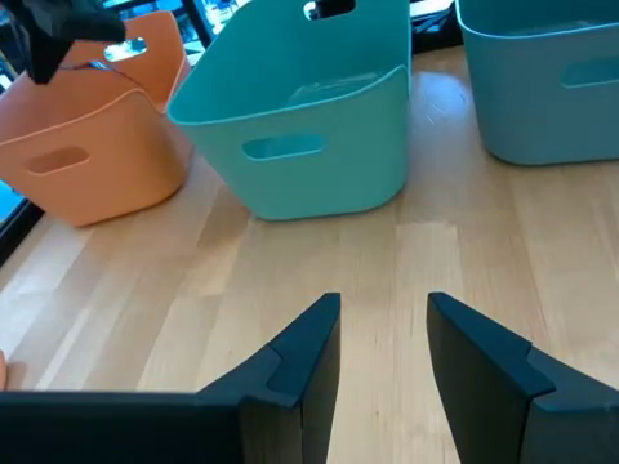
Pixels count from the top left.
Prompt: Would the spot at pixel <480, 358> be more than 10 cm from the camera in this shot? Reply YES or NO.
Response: NO

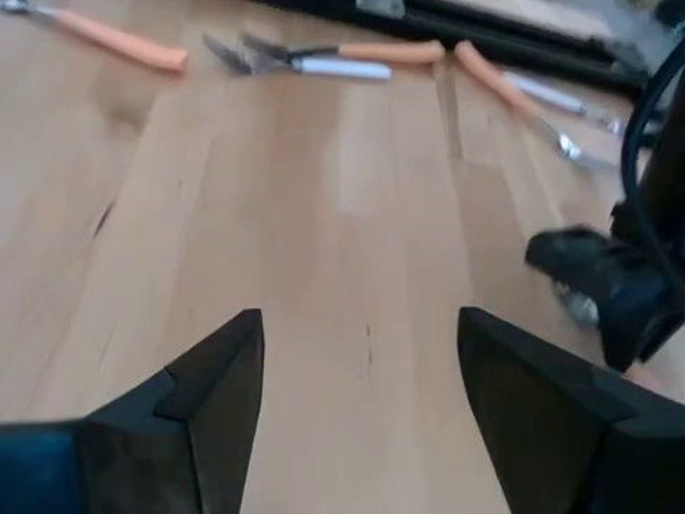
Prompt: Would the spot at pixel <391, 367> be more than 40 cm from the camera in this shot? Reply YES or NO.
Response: NO

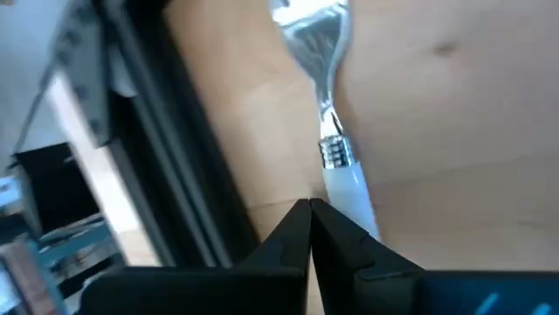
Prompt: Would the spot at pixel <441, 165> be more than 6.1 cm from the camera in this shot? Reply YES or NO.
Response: YES

